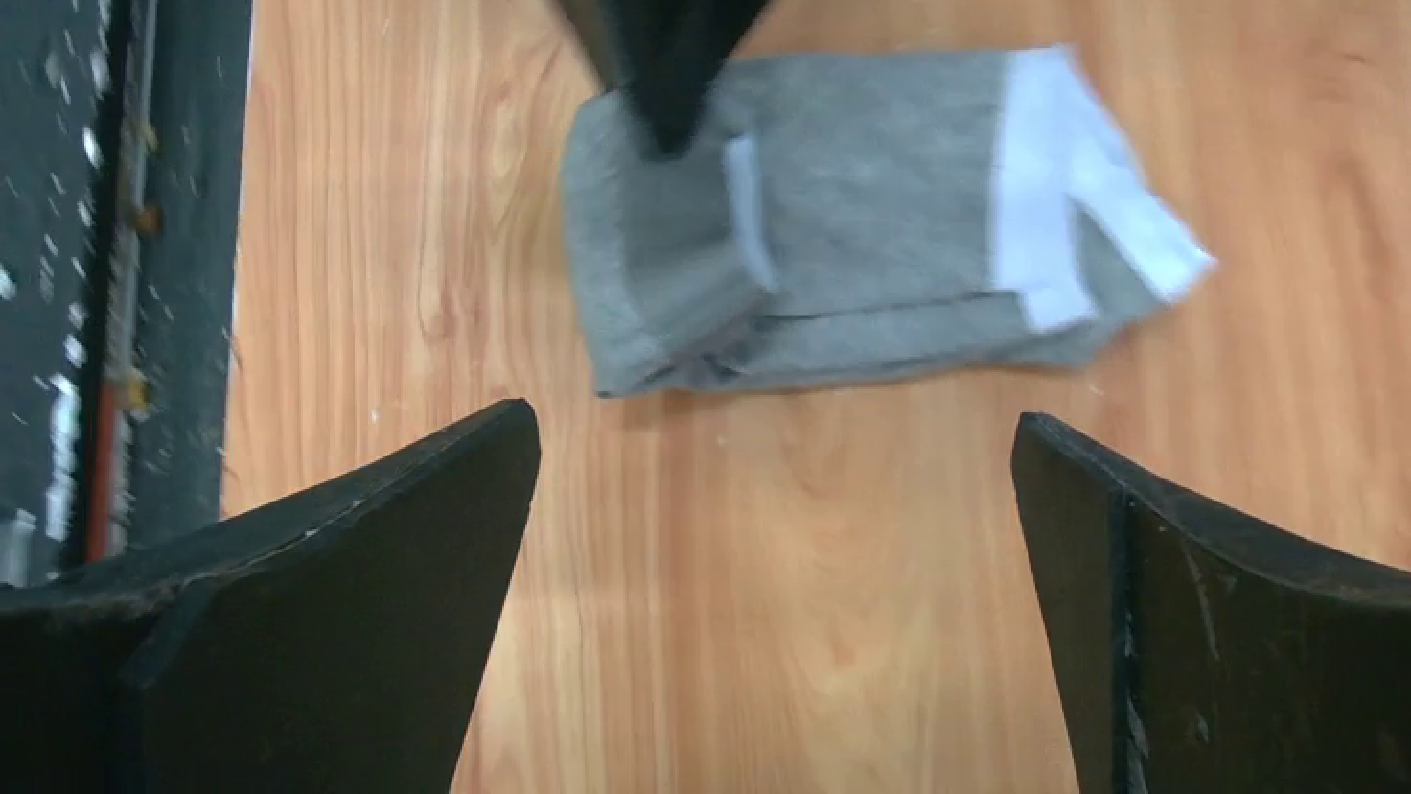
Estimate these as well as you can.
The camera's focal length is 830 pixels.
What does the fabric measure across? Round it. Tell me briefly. The estimated width of the fabric is 10cm.
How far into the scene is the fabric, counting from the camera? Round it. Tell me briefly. The camera's distance to the fabric comes out to 24cm.
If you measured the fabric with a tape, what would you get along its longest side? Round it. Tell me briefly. The longest measurement of the fabric is around 17cm.
